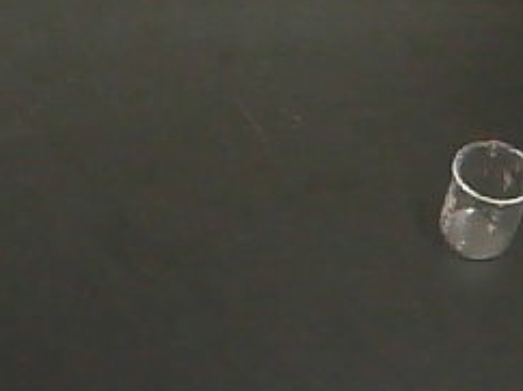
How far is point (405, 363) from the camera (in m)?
0.598
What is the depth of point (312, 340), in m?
0.611
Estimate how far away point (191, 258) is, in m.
0.651
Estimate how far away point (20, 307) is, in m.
0.621
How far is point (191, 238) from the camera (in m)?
0.661
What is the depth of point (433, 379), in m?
0.593
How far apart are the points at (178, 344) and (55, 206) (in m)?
0.130
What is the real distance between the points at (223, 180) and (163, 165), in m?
0.041
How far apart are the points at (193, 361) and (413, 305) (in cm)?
13.3
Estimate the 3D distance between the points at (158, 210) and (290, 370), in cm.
14.1
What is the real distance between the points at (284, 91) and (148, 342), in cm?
22.5
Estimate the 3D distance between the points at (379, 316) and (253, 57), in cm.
23.5
